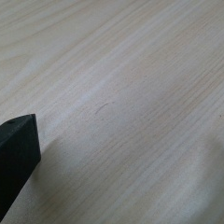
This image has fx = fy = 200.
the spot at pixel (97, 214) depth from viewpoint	89 mm.
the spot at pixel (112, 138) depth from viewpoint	103 mm.
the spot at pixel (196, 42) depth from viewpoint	129 mm.
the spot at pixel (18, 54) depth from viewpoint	130 mm.
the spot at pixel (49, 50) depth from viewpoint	130 mm.
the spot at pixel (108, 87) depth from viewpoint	117 mm.
